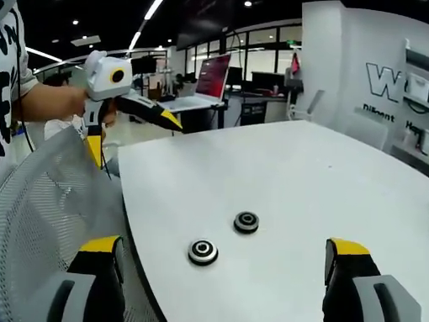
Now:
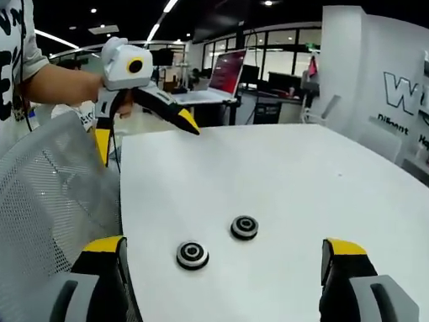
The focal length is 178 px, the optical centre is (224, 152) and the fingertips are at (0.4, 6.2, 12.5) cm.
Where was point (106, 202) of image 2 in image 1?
[107, 211]
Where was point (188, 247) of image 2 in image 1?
[199, 245]
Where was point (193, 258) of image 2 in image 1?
[203, 254]
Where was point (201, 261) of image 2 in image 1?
[211, 257]
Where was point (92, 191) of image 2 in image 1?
[91, 203]
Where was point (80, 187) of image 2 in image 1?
[80, 200]
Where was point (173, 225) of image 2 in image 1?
[179, 226]
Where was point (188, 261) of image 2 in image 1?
[200, 258]
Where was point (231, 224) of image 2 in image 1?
[234, 220]
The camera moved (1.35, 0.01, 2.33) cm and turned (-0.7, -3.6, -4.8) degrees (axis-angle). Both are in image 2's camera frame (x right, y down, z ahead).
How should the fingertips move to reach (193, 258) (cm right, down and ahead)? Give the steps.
In image 1: (203, 254)
Lens distortion: too large to triangulate
Depth by eye ≈ 19.8 cm
Right of the camera ≈ -4.1 cm
Down from the camera ≈ 13.7 cm
From the fingertips = (right, down, depth) - fingertips = (-4.1, 13.7, 19.8) - (0.4, 6.2, 12.5) = (-4.5, 7.5, 7.3) cm
Between the fingers? no
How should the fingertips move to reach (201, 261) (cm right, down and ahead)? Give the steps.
In image 1: (211, 257)
Lens distortion: significant, but it mostly cancels in the depth
Corrected for the turn = (211, 257) rotated by (0.7, 3.6, 4.8) degrees = (214, 253)
Disparity in x = 214 - 201 = 13 px
Pixels from centre = 214 - 224 = -10 px
Depth = (focal length × move right - pixels from centre × move ahead) / disparity = (178 × 1.35 - (-10) × 2.33) / 13 = (240.3 - (-23.3)) / 13 = 263.6 / 13 = 20.3 cm
Right of the camera ≈ -3.0 cm
Down from the camera ≈ 14.5 cm
From the fingertips = (right, down, depth) - fingertips = (-3.0, 14.5, 20.3) - (0.4, 6.2, 12.5) = (-3.4, 8.3, 7.8) cm
Between the fingers? no
